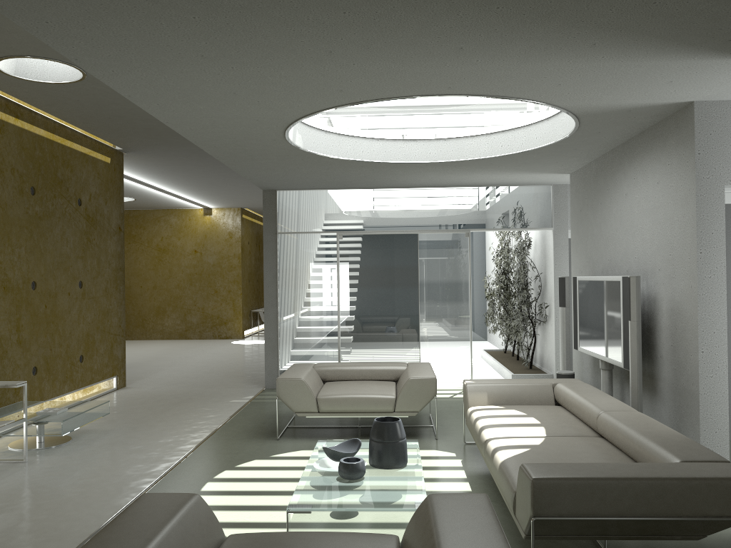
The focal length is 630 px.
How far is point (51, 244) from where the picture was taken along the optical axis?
23.1 ft

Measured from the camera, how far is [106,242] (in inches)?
329

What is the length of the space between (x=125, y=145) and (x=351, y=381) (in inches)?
182

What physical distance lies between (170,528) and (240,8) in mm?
2200

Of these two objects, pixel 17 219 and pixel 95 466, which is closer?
pixel 95 466

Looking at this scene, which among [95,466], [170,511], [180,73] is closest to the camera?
[170,511]

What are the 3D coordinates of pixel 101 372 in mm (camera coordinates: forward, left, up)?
(8170, 3414, -1267)

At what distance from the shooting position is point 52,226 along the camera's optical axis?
7.05 meters

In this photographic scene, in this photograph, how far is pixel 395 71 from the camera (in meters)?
3.75

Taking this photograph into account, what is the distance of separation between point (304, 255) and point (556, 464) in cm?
595

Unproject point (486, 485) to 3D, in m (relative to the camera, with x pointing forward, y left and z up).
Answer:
(4.48, -0.86, -1.50)

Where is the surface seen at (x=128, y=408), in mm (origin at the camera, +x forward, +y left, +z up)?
(7378, 2758, -1568)

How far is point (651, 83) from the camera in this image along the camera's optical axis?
404 centimetres

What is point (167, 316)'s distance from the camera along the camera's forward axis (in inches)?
626

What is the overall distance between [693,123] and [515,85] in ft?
4.69

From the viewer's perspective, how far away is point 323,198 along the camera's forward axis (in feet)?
28.2

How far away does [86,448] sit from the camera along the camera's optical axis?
5.63m

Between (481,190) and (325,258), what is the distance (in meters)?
2.29

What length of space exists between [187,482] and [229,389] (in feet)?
13.1

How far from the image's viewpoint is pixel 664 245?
16.4ft

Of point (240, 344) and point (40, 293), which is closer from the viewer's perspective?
point (40, 293)

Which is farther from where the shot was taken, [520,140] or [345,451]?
[520,140]

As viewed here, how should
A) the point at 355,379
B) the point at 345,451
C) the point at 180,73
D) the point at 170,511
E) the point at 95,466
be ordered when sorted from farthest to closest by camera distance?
the point at 355,379 > the point at 95,466 > the point at 345,451 > the point at 180,73 > the point at 170,511
